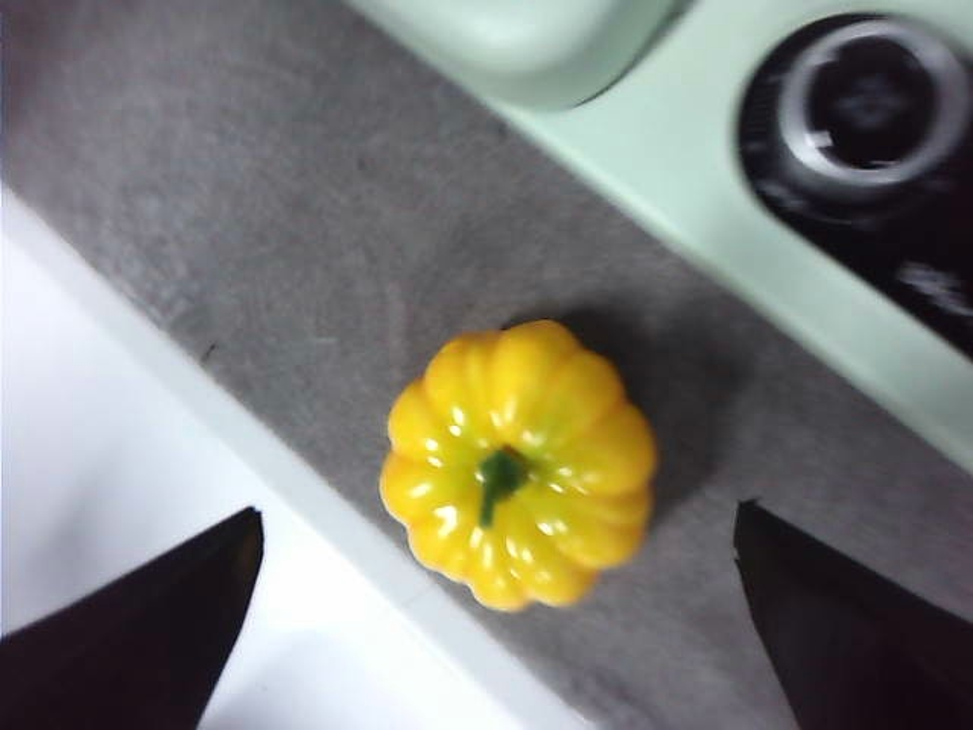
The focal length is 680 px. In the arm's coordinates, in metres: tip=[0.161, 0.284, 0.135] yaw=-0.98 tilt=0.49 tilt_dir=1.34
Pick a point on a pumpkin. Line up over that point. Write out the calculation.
Pumpkin: at (517, 463)
Going straight down, the gripper lands at: (580, 471)
Gap right in the picture ~ -0.017 m
Gap up in the picture ~ 0.002 m
Picture right, in the arm's axes = (cos(yaw), sin(yaw)) = (cos(-0.98), sin(-0.98)) = (0.557, -0.830)
Picture up, in the arm's axes = (-sin(yaw), cos(yaw)) = (0.830, 0.557)
Move = gap right * picture right + gap up * picture up = -0.017 * (0.557, -0.830) + 0.002 * (0.830, 0.557) = (-0.008, 0.015) m
New position = tip + move = (0.161, 0.284) + (-0.008, 0.015) = (0.153, 0.299) m
Length of the move = sqrt((-0.008)**2 + 0.015**2) = 0.017 m
Lined up to begin with (within 0.02 m)? 0.017 < 0.02, so yes
